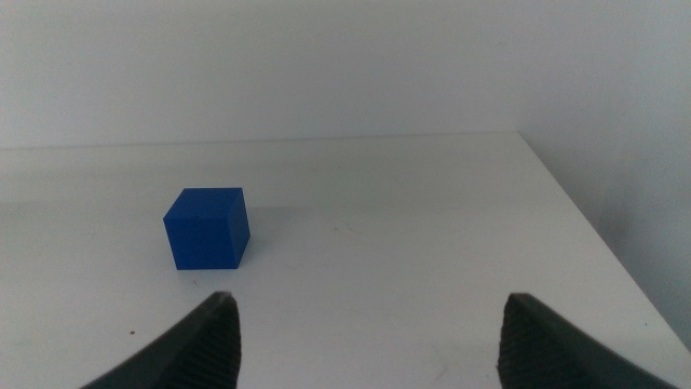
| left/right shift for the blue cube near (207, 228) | Left 11.8cm |
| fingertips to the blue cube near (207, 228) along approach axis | 25.6cm |
